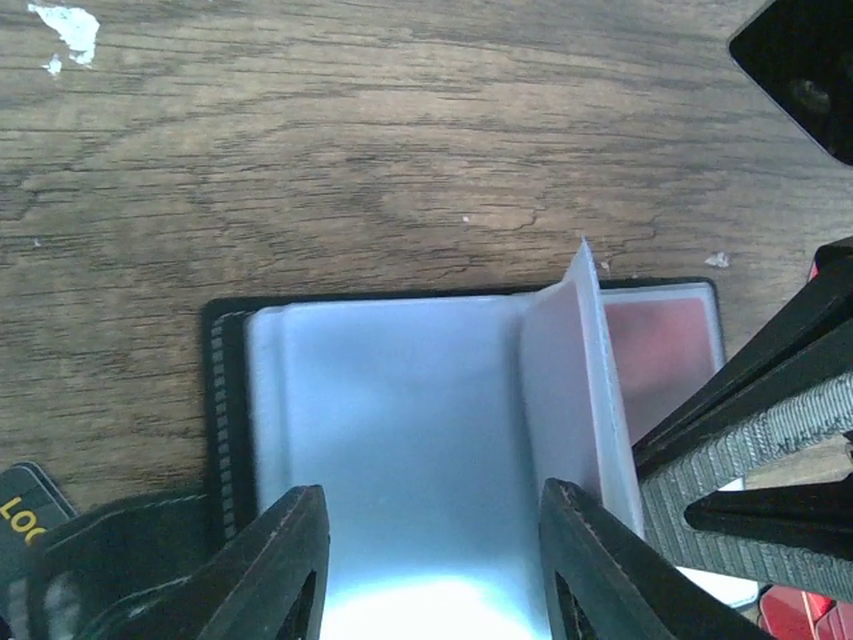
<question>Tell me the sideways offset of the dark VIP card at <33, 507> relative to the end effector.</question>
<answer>Left: 3.2 inches</answer>
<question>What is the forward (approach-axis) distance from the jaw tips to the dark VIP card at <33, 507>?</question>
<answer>0.3 inches</answer>
